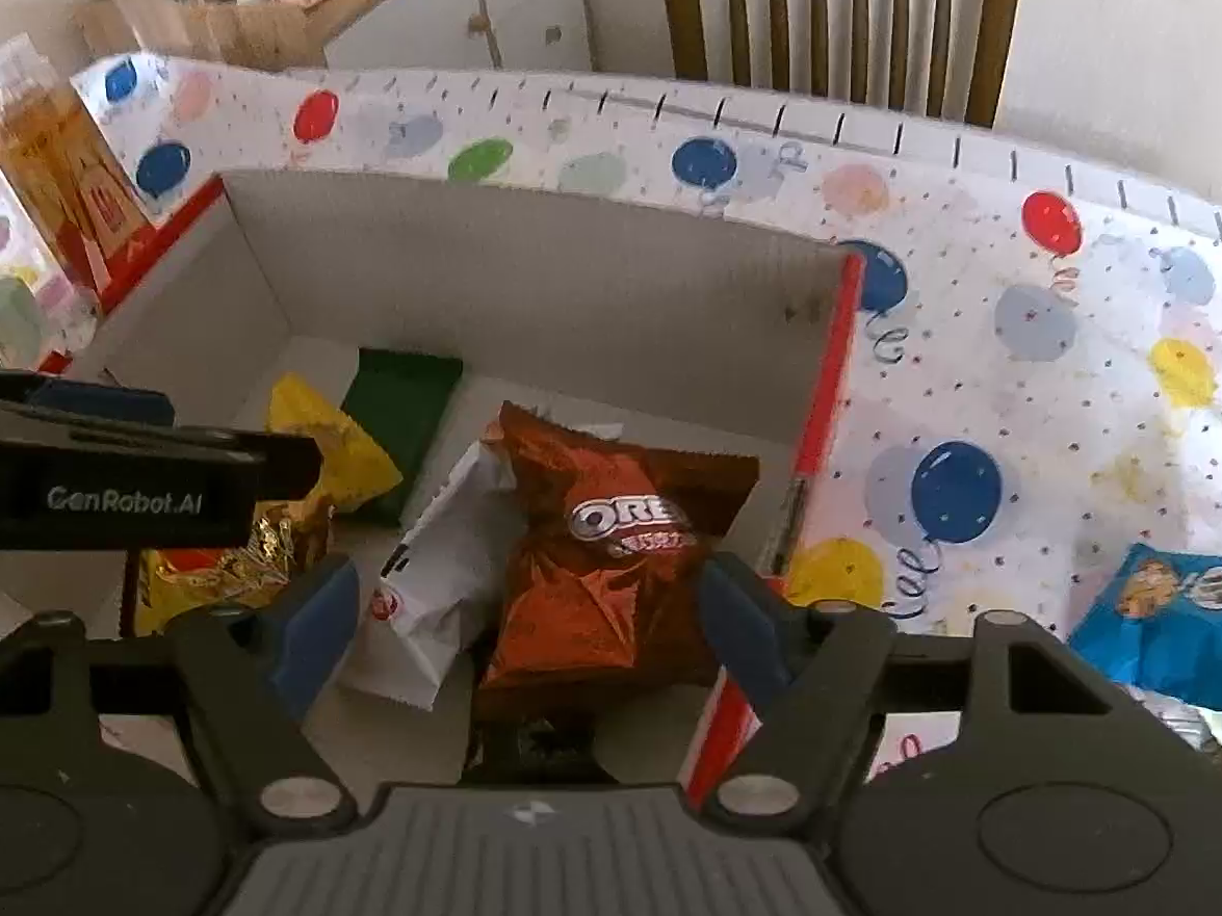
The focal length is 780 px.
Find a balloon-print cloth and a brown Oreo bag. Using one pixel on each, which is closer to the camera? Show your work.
Balloon-print cloth: pixel (1090, 358), depth ≈ 29.9 cm
Brown Oreo bag: pixel (599, 625), depth ≈ 21.3 cm
Comparison: 21.3 < 29.9
Answer: brown Oreo bag
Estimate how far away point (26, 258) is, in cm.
44.2
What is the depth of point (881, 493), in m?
0.283
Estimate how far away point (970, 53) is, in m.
0.801
